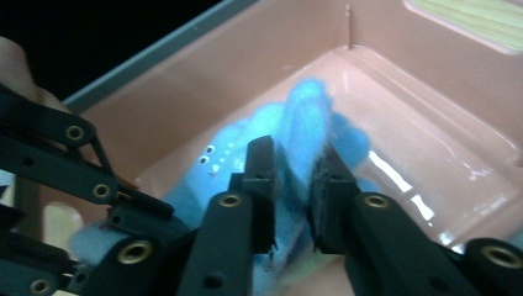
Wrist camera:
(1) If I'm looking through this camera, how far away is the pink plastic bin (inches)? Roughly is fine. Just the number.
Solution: 7
